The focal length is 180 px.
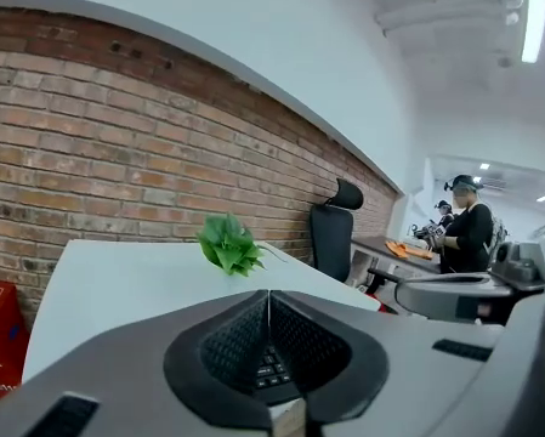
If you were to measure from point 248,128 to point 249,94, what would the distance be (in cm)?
14.8

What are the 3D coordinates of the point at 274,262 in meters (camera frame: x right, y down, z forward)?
(0.009, 0.168, 0.686)

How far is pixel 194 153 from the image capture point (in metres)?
0.602

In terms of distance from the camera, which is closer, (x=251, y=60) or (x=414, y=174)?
(x=251, y=60)

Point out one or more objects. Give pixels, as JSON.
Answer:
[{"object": "brick wall", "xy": [63, 126]}]

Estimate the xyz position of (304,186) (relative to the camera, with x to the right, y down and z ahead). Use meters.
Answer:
(0.180, -0.182, 1.024)

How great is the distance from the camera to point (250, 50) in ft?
1.579

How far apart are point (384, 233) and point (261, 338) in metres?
2.828

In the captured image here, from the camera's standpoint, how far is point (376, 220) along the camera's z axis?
6.743ft

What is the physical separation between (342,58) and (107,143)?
1.194 m

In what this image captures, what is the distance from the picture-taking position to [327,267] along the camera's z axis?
1046mm

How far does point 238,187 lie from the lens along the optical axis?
0.757 metres

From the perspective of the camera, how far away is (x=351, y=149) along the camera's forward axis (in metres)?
1.152

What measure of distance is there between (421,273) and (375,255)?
0.377 metres

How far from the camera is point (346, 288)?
584 millimetres

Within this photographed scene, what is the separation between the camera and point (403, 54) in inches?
55.96

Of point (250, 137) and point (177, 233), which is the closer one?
point (177, 233)

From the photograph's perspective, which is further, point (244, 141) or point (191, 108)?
point (244, 141)
